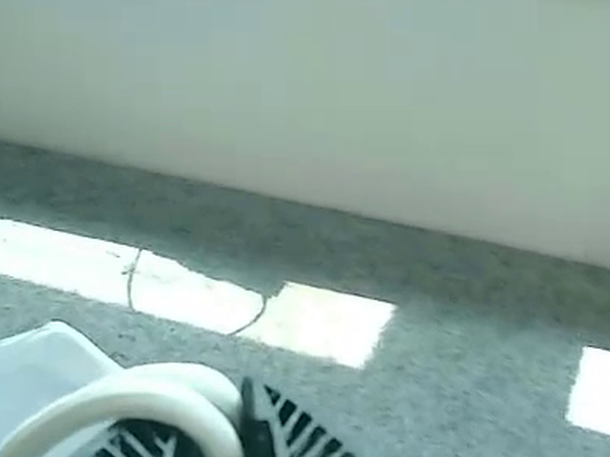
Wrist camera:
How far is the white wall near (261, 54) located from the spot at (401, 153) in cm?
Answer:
13.3 cm
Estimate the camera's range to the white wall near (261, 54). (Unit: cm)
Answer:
53.3 cm
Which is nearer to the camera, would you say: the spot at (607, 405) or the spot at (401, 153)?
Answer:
the spot at (607, 405)
